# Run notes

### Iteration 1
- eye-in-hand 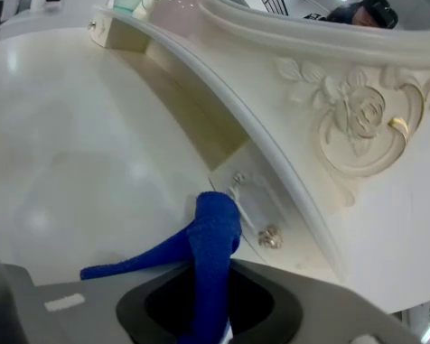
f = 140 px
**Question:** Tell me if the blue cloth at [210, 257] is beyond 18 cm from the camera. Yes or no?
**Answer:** No

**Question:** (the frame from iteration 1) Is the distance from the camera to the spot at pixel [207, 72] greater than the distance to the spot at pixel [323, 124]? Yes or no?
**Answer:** No


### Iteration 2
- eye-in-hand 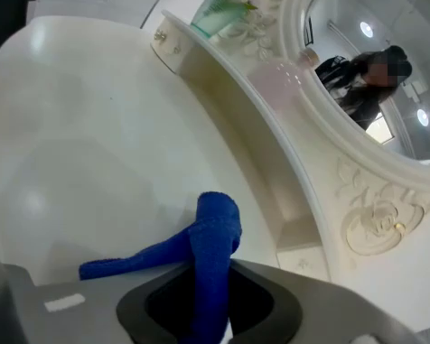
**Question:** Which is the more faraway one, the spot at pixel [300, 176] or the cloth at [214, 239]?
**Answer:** spot at pixel [300, 176]

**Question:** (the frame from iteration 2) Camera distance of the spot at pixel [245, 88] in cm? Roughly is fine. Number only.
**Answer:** 17

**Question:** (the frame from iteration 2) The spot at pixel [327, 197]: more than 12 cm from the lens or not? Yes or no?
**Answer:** Yes


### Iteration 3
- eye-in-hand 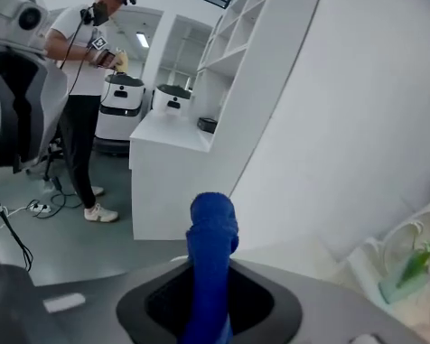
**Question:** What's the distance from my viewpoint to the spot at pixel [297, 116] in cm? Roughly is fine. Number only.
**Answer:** 52

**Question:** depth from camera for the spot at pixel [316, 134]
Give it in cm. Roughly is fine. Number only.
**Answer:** 43

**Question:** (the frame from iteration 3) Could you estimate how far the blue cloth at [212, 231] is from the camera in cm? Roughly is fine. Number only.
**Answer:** 9

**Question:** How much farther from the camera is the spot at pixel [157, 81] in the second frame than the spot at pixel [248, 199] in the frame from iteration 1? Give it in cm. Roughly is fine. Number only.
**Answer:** 7

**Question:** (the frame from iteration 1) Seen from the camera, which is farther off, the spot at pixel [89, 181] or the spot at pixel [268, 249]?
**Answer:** spot at pixel [268, 249]

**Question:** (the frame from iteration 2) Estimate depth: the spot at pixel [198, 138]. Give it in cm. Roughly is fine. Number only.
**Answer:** 19

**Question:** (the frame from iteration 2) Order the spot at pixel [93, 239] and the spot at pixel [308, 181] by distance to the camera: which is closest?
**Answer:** spot at pixel [93, 239]

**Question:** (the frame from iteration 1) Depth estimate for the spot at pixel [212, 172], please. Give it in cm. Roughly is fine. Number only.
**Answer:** 16

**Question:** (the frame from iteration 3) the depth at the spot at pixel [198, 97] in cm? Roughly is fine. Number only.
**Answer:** 112

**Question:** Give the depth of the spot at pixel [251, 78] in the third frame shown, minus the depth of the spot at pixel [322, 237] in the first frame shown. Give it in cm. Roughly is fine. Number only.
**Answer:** 45

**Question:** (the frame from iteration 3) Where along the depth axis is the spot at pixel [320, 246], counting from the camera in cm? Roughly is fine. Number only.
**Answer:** 31

